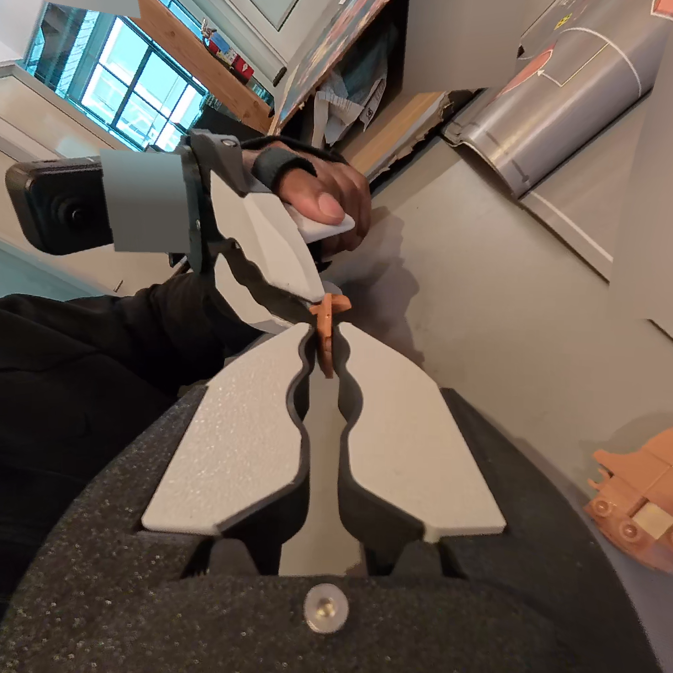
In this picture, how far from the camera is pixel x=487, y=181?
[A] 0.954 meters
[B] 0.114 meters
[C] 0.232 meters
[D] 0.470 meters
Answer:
C
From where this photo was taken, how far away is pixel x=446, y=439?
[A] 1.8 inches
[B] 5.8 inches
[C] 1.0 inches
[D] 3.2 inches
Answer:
D
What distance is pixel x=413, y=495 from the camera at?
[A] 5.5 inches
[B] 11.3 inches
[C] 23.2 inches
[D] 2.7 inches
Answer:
D
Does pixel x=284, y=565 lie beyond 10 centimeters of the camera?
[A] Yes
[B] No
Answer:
A
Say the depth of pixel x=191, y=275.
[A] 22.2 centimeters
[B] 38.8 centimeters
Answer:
B
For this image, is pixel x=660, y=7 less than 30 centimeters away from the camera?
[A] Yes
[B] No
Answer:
A
